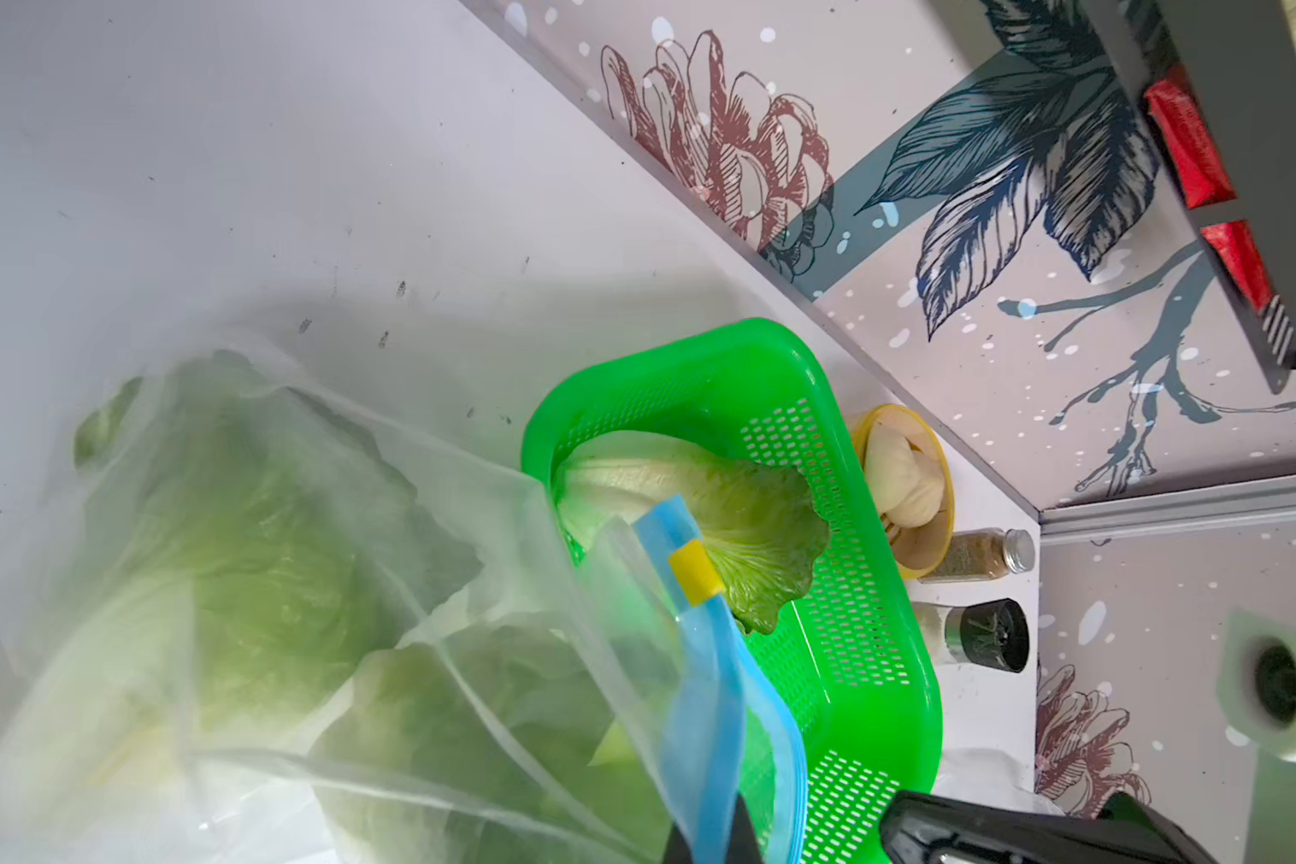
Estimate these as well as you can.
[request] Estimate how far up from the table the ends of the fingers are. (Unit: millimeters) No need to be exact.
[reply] 297 mm
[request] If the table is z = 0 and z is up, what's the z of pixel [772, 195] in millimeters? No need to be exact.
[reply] 30 mm
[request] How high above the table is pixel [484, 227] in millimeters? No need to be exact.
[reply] 0 mm
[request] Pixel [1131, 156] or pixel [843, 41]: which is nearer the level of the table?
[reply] pixel [843, 41]
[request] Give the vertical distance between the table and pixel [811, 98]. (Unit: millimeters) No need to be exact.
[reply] 112 mm
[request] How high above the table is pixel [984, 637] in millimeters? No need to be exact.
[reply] 115 mm
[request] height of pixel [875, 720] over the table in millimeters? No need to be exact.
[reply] 47 mm
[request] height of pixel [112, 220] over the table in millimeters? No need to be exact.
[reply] 0 mm
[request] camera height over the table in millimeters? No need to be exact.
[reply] 379 mm
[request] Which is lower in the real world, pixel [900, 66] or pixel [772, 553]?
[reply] pixel [772, 553]
